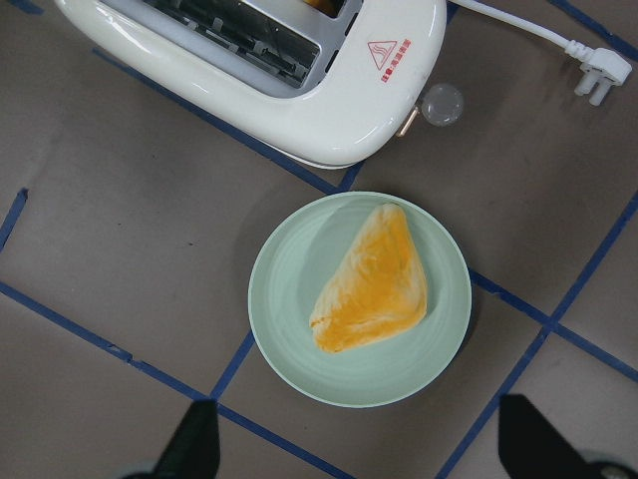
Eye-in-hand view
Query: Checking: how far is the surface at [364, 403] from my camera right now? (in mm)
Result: 430 mm
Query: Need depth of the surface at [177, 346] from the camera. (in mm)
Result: 439 mm
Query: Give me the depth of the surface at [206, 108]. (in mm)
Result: 274 mm
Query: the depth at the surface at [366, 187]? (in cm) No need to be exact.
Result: 42 cm
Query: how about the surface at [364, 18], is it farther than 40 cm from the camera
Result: no
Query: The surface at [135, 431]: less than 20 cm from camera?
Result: no
